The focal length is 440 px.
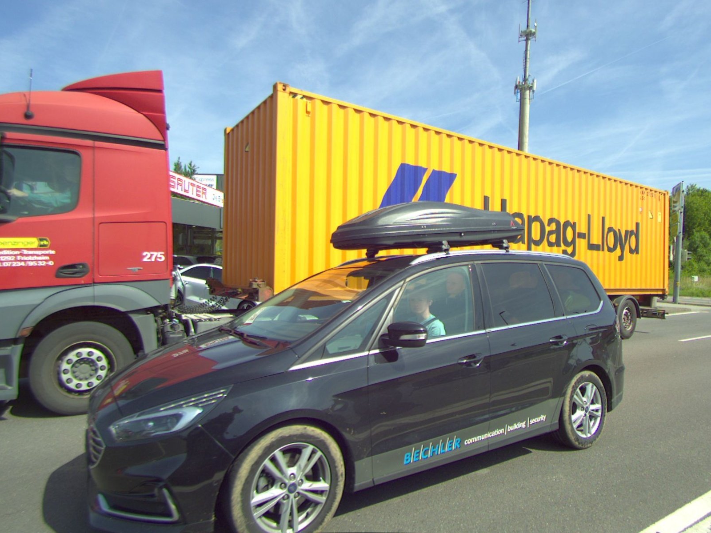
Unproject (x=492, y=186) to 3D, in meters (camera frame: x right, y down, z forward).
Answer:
(2.67, -1.48, 8.43)

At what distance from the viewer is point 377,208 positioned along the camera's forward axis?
6914mm

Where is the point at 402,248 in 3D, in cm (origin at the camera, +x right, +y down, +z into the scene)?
(43, -15, 395)

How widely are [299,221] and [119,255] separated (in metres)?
2.58

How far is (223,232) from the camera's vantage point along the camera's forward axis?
18.6 ft

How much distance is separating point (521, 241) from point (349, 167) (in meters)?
3.12

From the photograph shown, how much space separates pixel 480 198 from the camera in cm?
828

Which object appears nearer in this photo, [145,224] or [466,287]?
[466,287]

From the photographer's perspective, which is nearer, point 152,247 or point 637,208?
point 152,247

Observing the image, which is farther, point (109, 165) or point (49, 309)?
point (109, 165)

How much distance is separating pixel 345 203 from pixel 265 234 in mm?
2037

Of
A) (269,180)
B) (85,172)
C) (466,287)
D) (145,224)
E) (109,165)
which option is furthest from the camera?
(269,180)

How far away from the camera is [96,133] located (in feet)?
16.4

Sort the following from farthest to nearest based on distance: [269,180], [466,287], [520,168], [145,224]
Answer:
[520,168] > [269,180] > [145,224] > [466,287]

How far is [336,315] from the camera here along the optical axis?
4.42 m

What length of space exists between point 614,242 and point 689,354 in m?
3.30

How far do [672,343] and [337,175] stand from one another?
8.99 metres

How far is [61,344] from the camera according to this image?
4.73m

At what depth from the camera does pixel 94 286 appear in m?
4.94

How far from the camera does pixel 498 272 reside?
148 inches

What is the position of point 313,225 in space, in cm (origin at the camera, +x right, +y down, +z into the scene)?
(-61, -57, 643)

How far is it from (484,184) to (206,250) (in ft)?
17.2

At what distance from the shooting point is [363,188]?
6811mm
